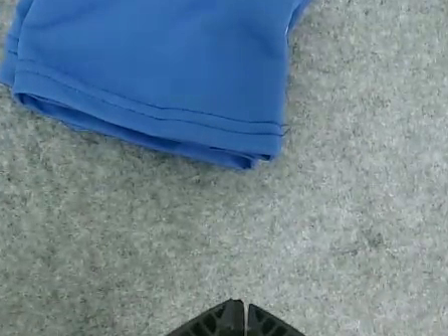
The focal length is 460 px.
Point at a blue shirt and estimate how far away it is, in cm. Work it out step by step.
Location: (155, 69)
Endpoints: (9, 32), (285, 85)
Span in the image = √((285 − 9)² + (85 − 32)²) = 281 px
Real span ≈ 14.2 cm
Distance from the camera = focal length × real span ÷ span in the image = 460 × 14.2 ÷ 281 = 23.2 cm
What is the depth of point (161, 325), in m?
0.270
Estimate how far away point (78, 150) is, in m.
0.253
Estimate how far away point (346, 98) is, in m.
0.315
